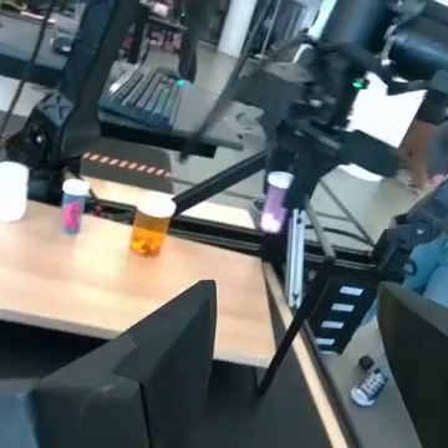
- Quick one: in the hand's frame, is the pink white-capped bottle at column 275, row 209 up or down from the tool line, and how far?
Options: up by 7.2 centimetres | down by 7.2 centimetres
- down by 7.2 centimetres
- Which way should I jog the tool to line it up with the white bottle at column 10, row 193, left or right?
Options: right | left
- left
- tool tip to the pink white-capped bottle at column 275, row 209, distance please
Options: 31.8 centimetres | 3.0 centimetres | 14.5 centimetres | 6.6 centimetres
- 31.8 centimetres
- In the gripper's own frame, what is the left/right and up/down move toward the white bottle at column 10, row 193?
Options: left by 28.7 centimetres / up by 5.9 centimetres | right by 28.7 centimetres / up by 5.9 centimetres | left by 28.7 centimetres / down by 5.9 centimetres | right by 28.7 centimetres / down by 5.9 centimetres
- left by 28.7 centimetres / down by 5.9 centimetres
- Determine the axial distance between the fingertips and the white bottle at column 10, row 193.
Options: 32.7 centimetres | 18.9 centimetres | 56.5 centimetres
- 32.7 centimetres
